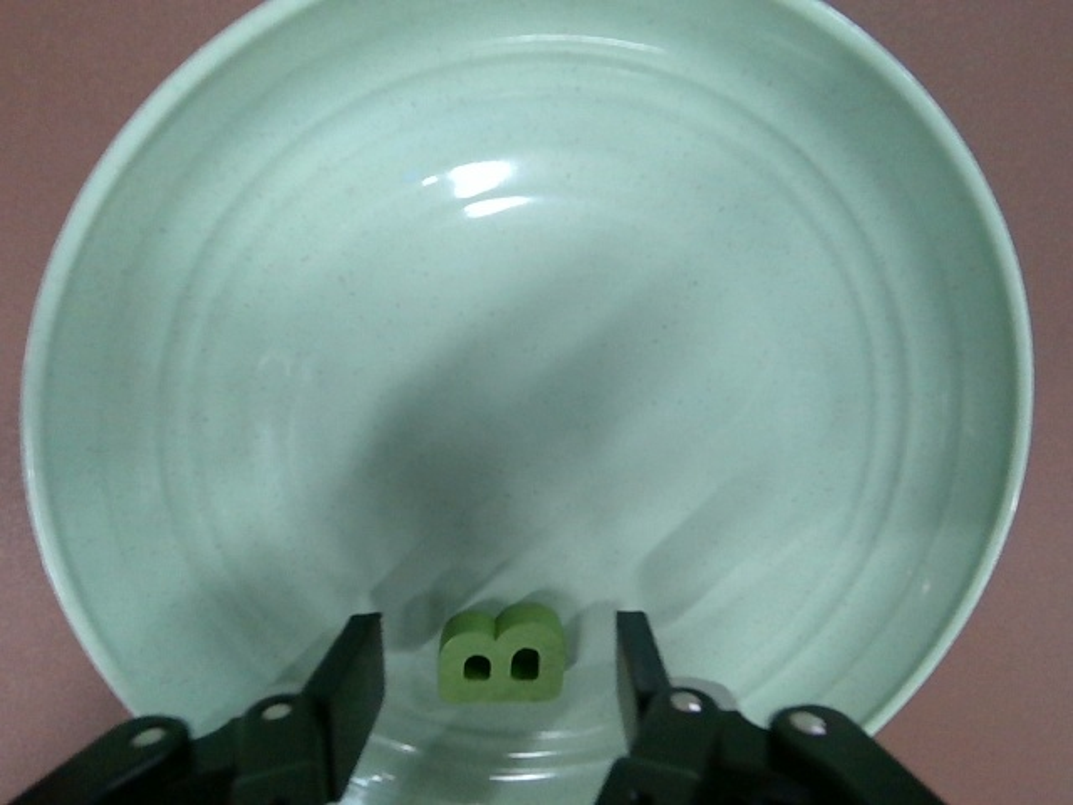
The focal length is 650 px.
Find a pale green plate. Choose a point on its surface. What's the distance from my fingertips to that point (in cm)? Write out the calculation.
Where the fingertips would meet: at (497, 641), depth ≈ 16.4 cm
Pale green plate: at (202, 336), depth ≈ 13.1 cm
Forward = object depth - fingertip depth = 13.1 - 16.4 = -3.3 cm
Right of the fingertips ≈ -5.8 cm
Down from the fingertips ≈ -7.4 cm
Total distance = √(forward² + right² + down²) = √((-3.3)² + (-5.8)² + (-7.4)²) = 10.0 cm
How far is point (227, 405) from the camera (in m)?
0.138
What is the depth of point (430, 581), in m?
0.157
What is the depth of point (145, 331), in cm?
12.4
